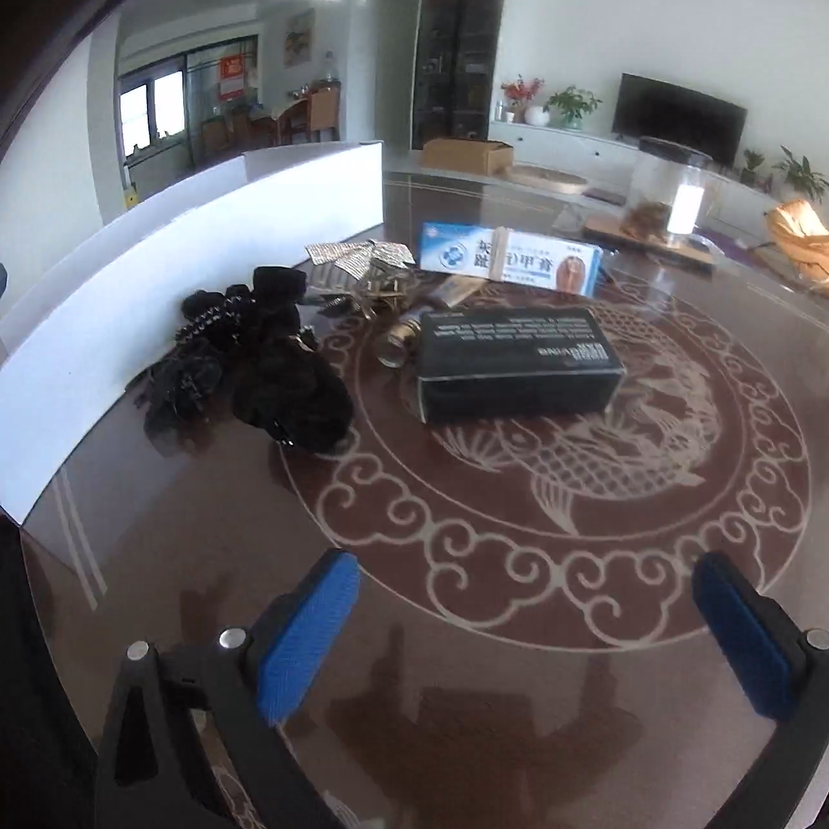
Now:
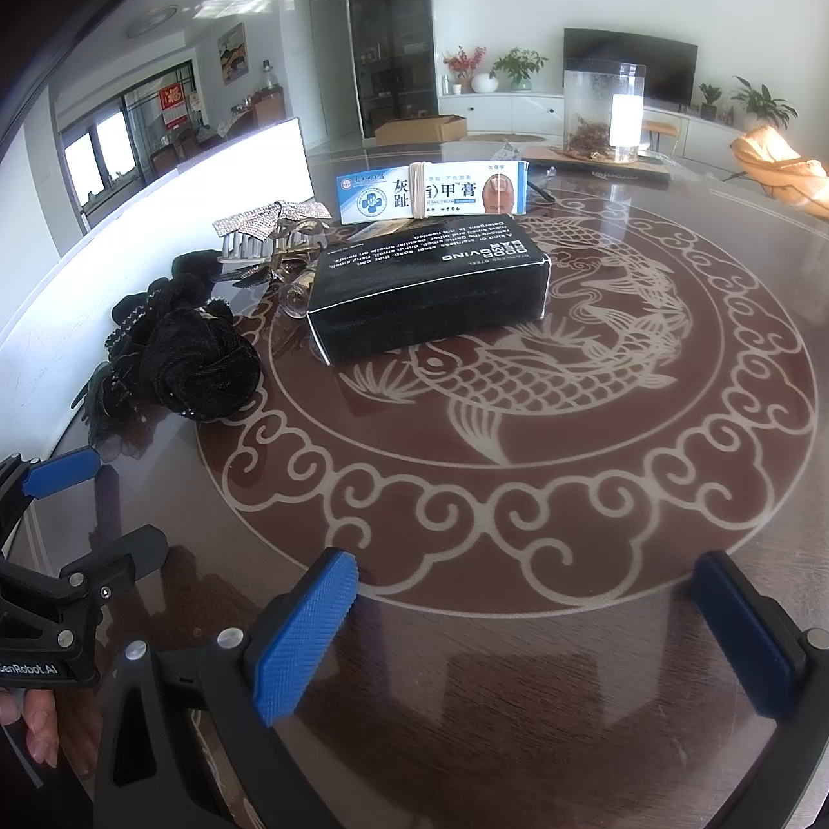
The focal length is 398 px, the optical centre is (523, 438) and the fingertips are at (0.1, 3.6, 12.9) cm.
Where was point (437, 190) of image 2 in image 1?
[516, 259]
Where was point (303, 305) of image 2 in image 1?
[398, 356]
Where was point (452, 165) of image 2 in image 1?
[533, 239]
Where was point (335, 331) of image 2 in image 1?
[439, 397]
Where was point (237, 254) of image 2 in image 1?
[323, 282]
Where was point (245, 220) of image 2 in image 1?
[341, 253]
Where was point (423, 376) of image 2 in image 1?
[509, 450]
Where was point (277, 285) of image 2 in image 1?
[357, 321]
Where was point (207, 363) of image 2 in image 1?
[312, 401]
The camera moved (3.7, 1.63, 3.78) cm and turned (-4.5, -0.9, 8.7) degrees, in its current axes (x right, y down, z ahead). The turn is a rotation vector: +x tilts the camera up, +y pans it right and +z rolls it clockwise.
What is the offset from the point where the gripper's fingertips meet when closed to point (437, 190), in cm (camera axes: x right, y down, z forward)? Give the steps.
Same point in image 1: (516, 259)
Lens distortion: too large to triangulate
Depth by eye ≈ 23.4 cm
Right of the camera ≈ -6.0 cm
Down from the camera ≈ -17.3 cm
Offset = (right, down, depth) - fingertips = (-6.0, -17.3, 23.4) - (0.1, 3.6, 12.9) = (-6.1, -20.9, 10.5) cm
Would closing now pinch that exact spot? no
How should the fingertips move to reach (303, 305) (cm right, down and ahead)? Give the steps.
Same point in image 1: (398, 356)
Lens distortion: too large to triangulate
Depth by eye ≈ 17.2 cm
Right of the camera ≈ -11.2 cm
Down from the camera ≈ -6.8 cm
Offset = (right, down, depth) - fingertips = (-11.2, -6.8, 17.2) - (0.1, 3.6, 12.9) = (-11.3, -10.4, 4.3) cm
Would closing now pinch that exact spot? no
